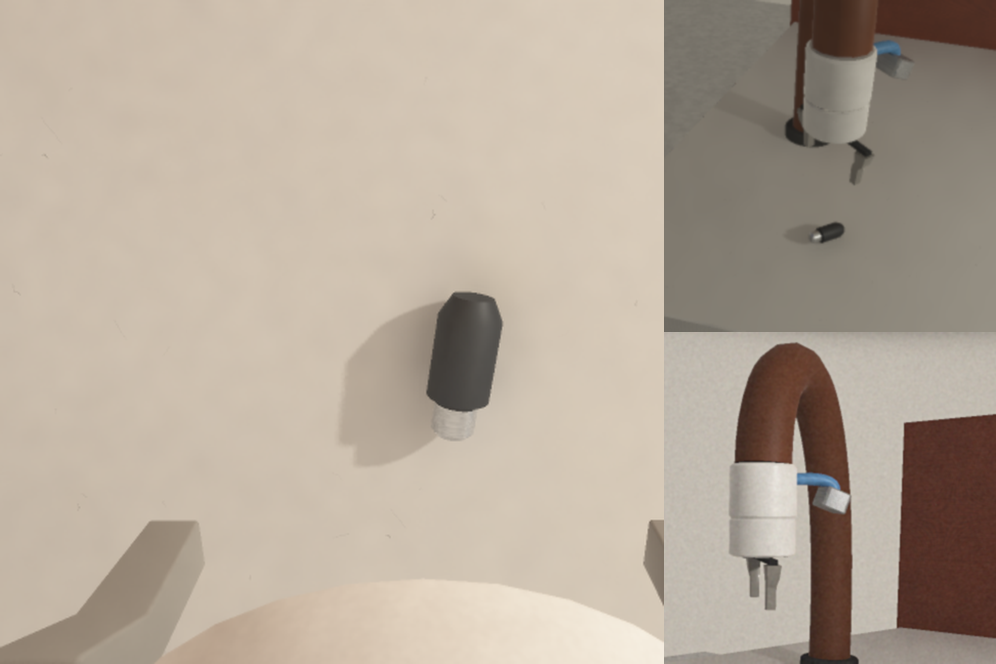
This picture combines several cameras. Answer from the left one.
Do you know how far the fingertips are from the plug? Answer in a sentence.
It's 9.6 centimetres.
